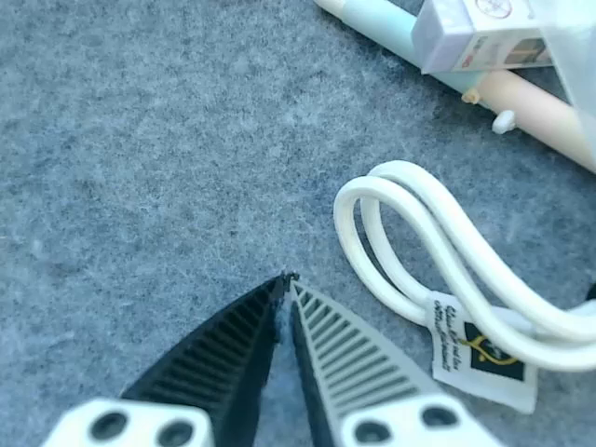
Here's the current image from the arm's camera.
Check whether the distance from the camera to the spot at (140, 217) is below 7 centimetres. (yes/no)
no
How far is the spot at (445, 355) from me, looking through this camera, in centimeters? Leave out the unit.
12.3
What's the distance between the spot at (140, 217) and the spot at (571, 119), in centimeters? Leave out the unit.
13.8
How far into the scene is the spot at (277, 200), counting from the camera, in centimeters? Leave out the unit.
13.7
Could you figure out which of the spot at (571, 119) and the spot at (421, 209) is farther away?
spot at (571, 119)
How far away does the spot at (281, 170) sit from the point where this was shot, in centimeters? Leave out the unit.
13.8
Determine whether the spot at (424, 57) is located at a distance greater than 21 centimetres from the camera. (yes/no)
no
